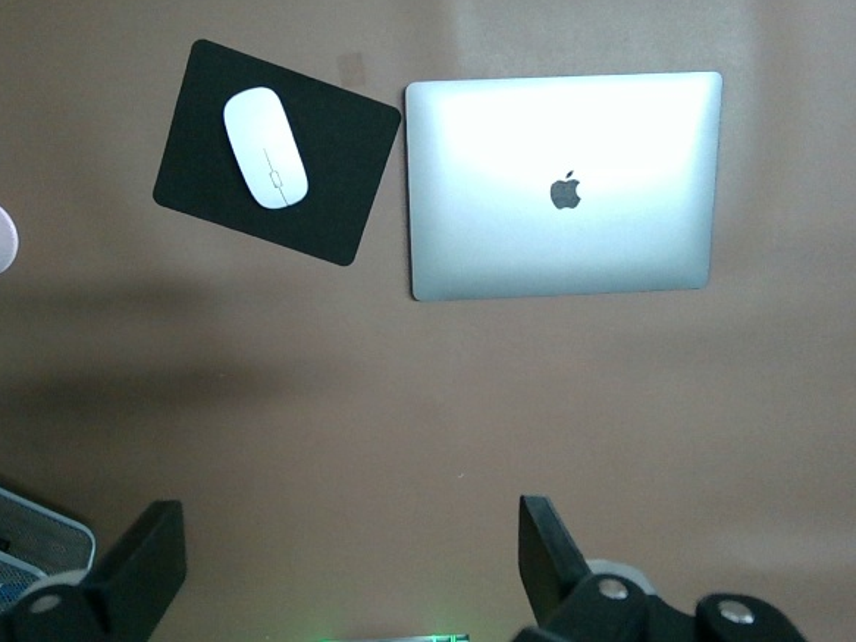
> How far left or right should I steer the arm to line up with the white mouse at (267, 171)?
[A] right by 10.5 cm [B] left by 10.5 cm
[B] left by 10.5 cm
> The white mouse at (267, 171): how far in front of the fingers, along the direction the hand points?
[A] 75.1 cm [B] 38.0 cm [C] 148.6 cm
[B] 38.0 cm
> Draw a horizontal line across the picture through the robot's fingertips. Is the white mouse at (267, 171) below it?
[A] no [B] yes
[A] no
